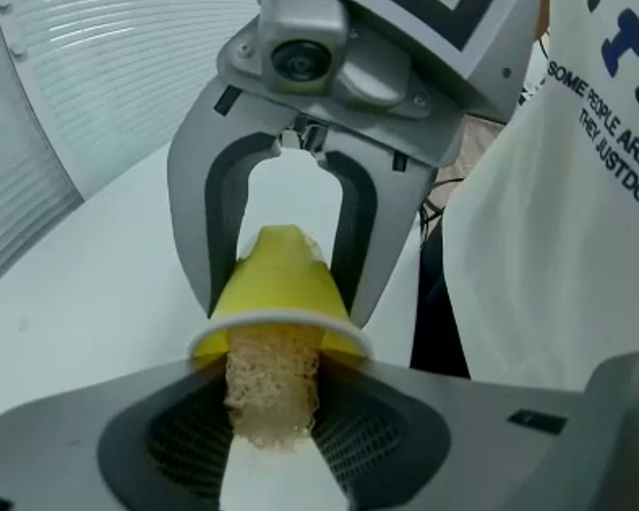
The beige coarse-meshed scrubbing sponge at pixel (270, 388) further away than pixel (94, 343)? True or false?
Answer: False
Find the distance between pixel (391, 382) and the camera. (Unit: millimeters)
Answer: 61 mm
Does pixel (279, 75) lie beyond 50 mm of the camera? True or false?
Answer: True
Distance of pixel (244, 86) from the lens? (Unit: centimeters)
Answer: 8.8 cm
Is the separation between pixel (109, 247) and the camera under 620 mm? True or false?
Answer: True
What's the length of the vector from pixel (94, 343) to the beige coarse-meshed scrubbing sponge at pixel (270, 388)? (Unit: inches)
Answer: 10.2 in
